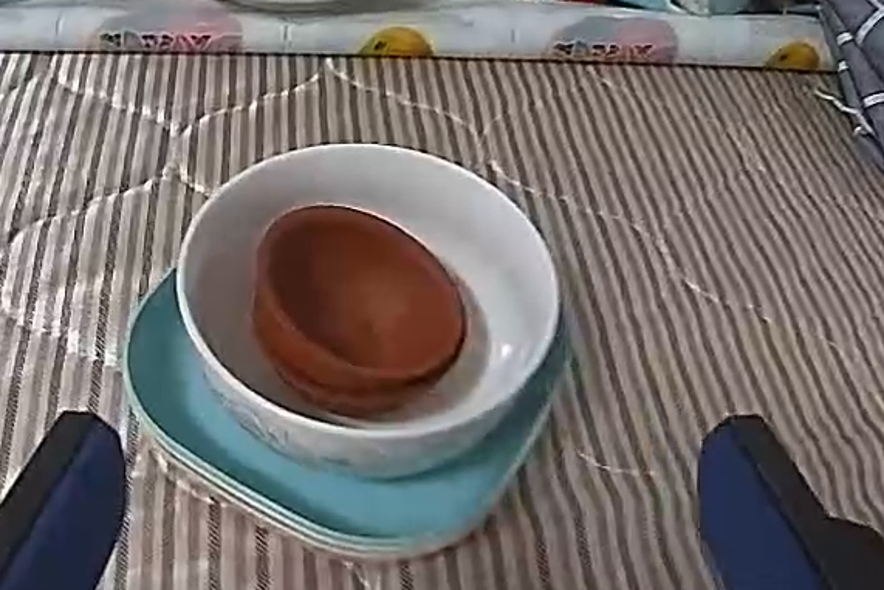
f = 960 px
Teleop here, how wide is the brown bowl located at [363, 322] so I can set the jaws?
~7.5 cm
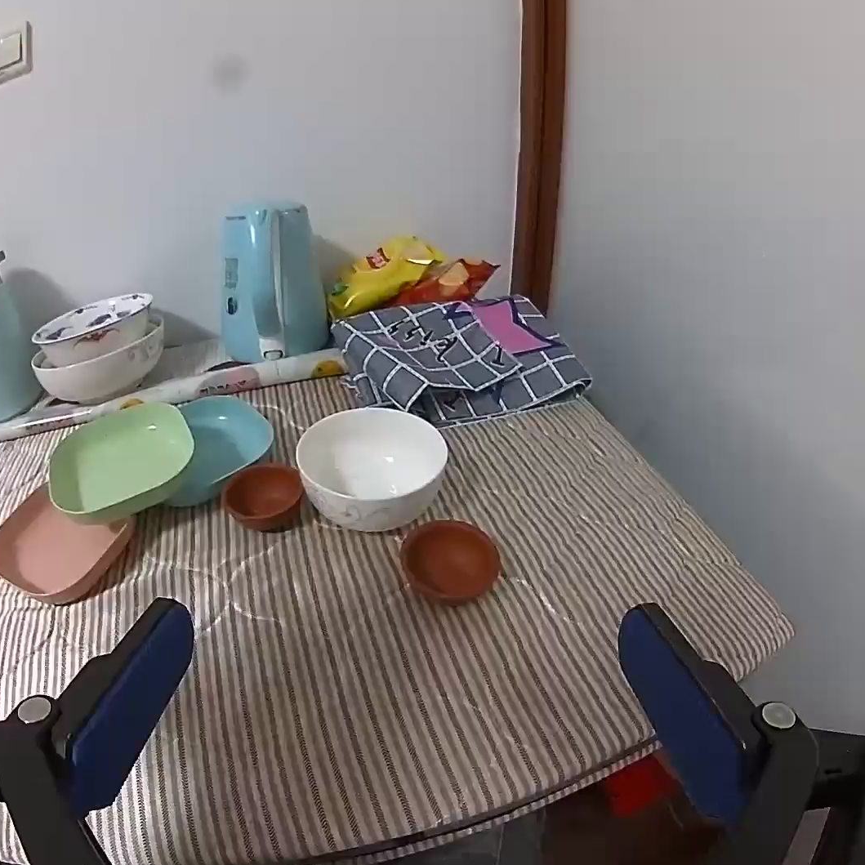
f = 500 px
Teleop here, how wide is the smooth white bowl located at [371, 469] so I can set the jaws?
~11.9 cm
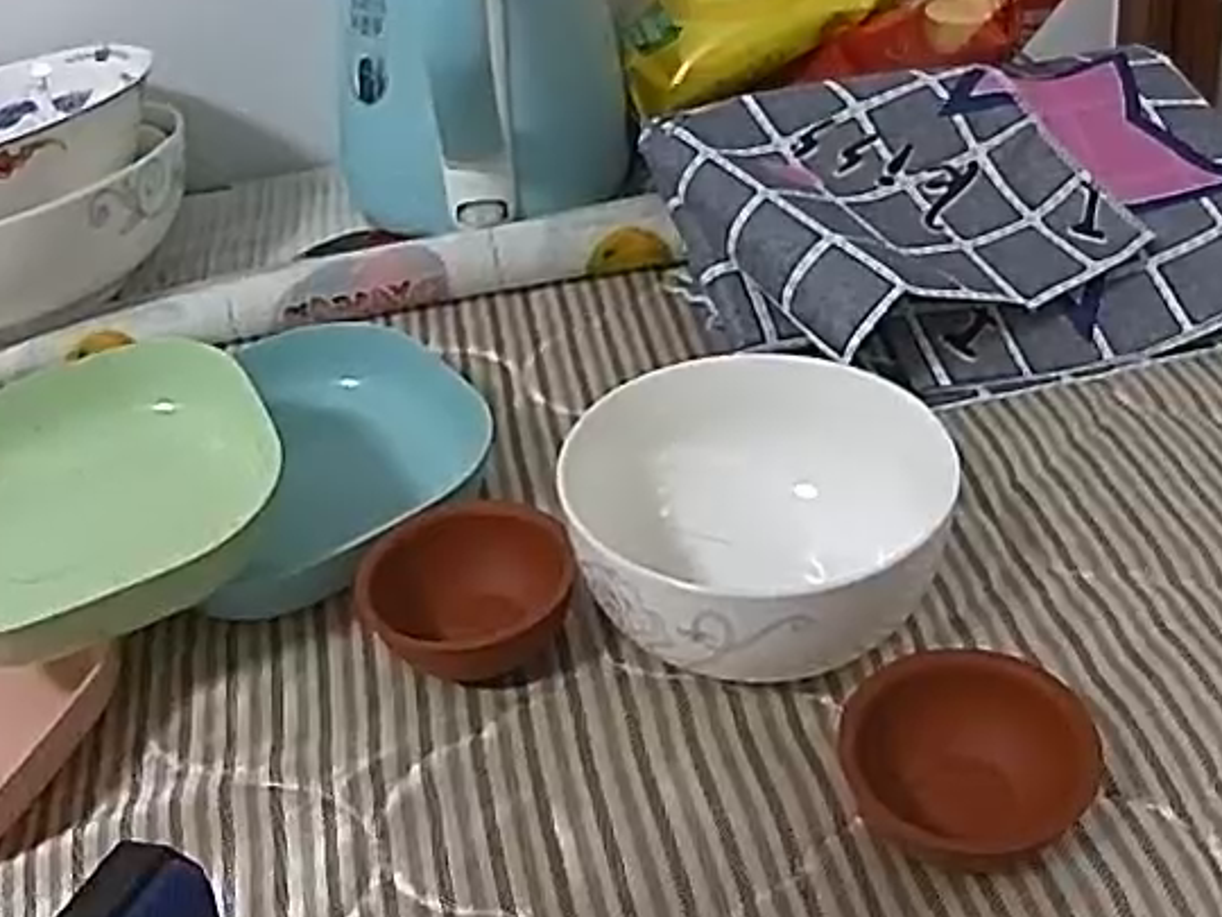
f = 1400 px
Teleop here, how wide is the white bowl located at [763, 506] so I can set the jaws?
~11.8 cm
